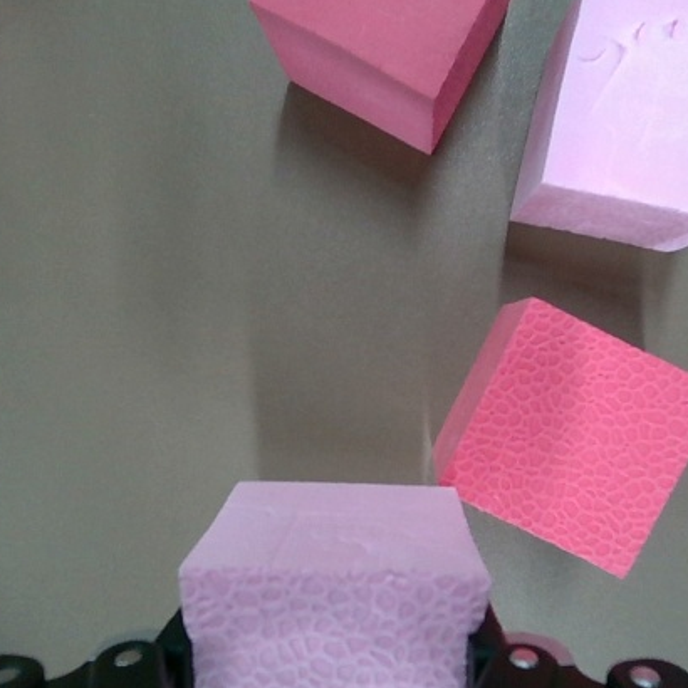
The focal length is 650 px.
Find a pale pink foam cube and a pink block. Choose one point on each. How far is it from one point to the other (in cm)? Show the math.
Pale pink foam cube: at (334, 599), depth ≈ 12.6 cm
Pink block: at (569, 437), depth ≈ 18.0 cm
Offset in the image plane ≈ 6.6 cm
Depth offset = 18.0 - 12.6 = 5.4 cm
Distance = √(offset in the image plane² + depth offset²) = √(6.6² + 5.4²) = 8.5 cm
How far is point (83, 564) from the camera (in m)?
0.254
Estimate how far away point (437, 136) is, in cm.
22.2
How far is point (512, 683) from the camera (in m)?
0.107
